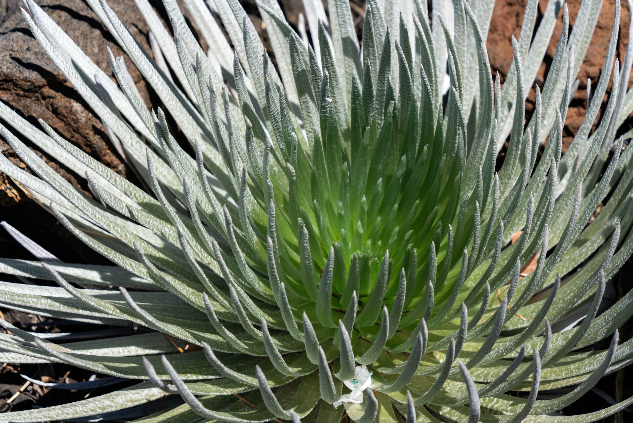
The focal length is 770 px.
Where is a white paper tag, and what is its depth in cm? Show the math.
Pixel: (356, 386)
Endpoints: (337, 408), (366, 366)
Span in pixels = sqrt((366 - 337)**2 + (408 - 366)**2) = 51 px
Physical span ~ 3.6 cm
Depth = focal length * physical span / span in pixels = 770 * 3.6 / 51 = 54.4 cm
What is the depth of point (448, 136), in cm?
60.6
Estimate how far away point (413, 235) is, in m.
0.61
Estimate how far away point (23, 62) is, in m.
0.68
